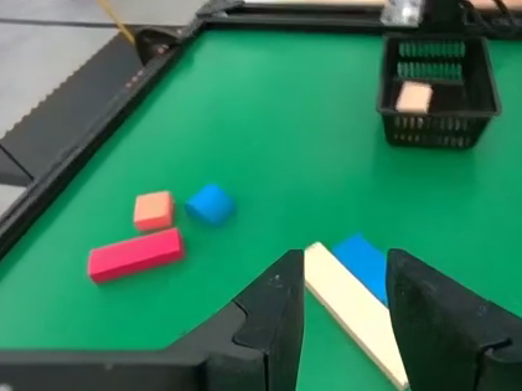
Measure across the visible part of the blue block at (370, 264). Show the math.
Actual span ≈ 2.9 cm
Endpoints: (357, 278), (382, 252)
Span in pixels = √((382 − 357)² + (278 − 252)²) = 36 px
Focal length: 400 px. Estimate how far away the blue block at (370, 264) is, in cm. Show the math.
Distance from the camera = focal length × actual span ÷ span in pixels = 400 × 2.9 ÷ 36 = 32.2 cm
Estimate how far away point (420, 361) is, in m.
0.083
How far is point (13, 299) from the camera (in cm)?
33.0
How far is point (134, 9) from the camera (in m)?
3.114
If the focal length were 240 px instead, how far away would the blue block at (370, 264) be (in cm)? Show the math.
Distance from the camera = focal length × actual span ÷ span in pixels = 240 × 2.9 ÷ 36 = 19.3 cm
